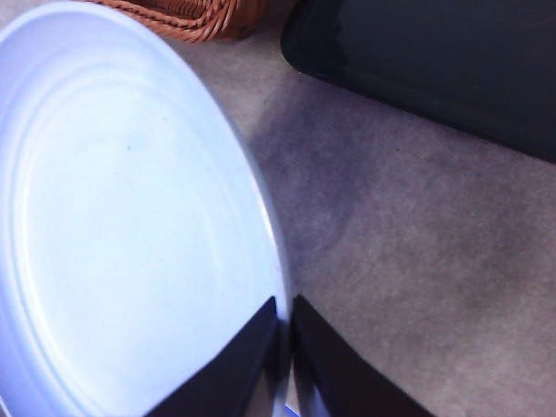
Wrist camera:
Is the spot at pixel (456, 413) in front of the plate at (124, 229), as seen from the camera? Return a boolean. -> false
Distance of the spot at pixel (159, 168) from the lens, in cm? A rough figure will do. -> 15 cm
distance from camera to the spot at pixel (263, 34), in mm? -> 317 mm
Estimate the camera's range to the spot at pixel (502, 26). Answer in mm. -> 232 mm
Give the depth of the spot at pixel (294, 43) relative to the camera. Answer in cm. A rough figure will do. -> 29 cm
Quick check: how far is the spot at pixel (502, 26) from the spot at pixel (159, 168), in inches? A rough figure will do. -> 8 in
